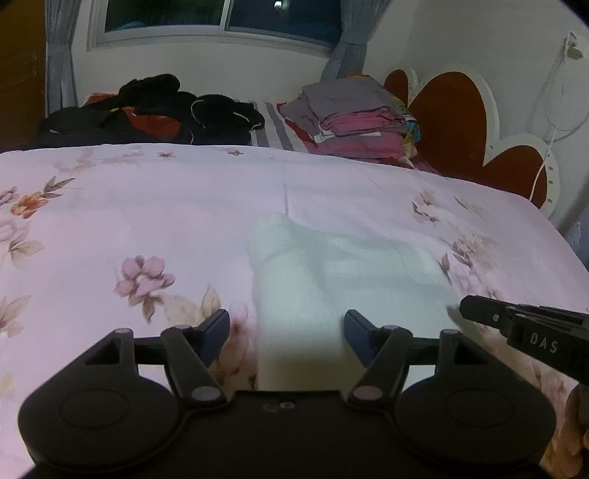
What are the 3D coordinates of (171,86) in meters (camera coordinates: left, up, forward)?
(0.574, 0.805, 1.082)

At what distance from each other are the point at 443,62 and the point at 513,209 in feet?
3.899

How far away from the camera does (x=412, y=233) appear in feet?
1.133

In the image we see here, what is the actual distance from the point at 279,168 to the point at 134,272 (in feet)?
0.802

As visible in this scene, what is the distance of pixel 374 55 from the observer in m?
1.465

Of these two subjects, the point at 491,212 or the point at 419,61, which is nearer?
the point at 491,212

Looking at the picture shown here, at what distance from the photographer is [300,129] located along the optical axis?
1288mm

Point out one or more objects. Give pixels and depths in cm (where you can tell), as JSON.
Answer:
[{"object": "pink floral bedspread", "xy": [147, 206], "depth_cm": 26.4}, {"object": "red headboard", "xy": [452, 118], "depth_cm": 107.9}, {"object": "window", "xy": [220, 18]}, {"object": "small white cloth", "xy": [331, 265]}]

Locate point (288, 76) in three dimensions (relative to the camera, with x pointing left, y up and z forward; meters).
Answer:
(-0.002, 1.139, 1.533)

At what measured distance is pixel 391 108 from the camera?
1.154 meters

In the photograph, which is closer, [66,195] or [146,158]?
[66,195]

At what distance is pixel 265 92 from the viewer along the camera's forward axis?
1582mm

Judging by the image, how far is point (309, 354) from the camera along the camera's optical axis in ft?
0.466

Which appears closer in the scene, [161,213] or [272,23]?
[161,213]

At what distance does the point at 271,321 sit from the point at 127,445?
119 millimetres

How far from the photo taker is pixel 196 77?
140.1 centimetres

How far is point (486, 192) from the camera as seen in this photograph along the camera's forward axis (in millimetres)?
556

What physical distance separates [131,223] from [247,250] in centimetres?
12.3
